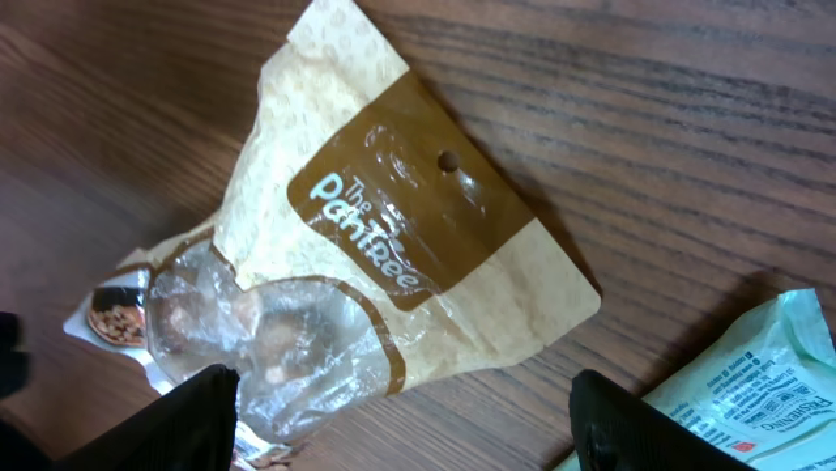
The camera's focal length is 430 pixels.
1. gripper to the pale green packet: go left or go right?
right
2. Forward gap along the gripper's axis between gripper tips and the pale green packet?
2.1 cm
